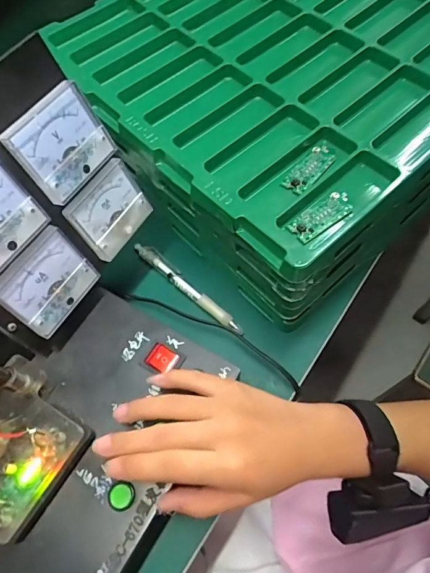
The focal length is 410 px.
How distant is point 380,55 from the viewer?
41.3 centimetres

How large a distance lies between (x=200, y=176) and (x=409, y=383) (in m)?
0.536

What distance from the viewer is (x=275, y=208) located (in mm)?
325

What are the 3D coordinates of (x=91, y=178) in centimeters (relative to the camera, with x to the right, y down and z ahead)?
(-9.3, -8.2, 30.5)

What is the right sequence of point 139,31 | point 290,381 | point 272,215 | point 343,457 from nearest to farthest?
point 343,457 < point 272,215 < point 290,381 < point 139,31

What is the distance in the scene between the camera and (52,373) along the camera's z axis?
1.059ft

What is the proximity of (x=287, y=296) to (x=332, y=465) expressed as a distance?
0.128 meters

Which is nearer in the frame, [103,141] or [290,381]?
[103,141]

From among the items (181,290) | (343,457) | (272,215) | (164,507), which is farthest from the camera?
(181,290)

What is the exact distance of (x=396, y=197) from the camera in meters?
0.338

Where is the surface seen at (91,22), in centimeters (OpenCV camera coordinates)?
(-13.8, -29.3, 45.1)

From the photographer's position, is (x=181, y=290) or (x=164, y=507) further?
(x=181, y=290)

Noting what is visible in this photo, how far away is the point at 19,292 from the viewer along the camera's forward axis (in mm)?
285

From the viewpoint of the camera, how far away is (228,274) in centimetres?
39.9

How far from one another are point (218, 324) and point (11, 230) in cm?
19.7

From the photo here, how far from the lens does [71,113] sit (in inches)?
11.26

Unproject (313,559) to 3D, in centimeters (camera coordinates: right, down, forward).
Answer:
(10.2, 28.2, 41.9)

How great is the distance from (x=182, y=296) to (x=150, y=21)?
310 millimetres

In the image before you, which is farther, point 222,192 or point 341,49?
point 341,49

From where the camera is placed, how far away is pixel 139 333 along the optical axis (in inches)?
13.18

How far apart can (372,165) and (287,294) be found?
13.4 centimetres

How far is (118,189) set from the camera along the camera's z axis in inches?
13.11

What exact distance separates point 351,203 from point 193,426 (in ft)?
0.702
